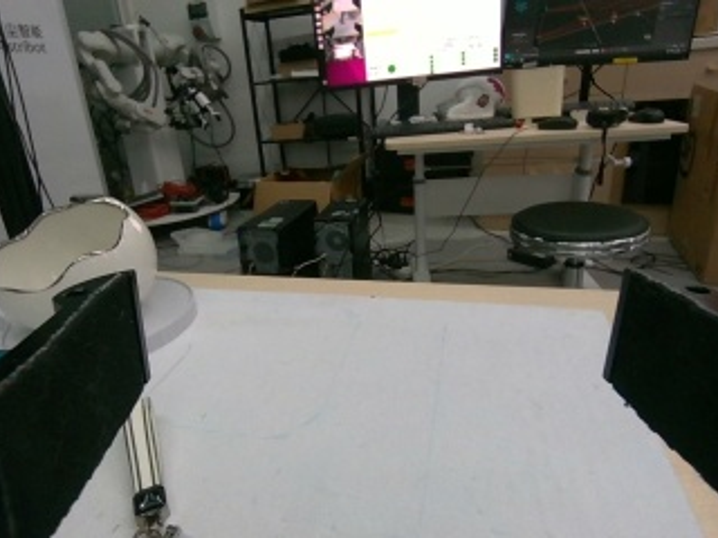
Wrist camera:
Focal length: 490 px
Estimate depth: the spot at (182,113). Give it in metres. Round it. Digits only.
2.8
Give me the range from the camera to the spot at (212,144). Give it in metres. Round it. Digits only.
3.4
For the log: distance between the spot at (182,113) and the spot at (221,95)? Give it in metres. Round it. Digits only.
0.4
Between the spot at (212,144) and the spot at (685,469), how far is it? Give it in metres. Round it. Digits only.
3.5
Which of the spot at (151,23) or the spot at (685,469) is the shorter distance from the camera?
spot at (685,469)
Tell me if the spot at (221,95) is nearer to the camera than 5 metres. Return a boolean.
True
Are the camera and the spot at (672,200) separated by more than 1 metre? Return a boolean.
True
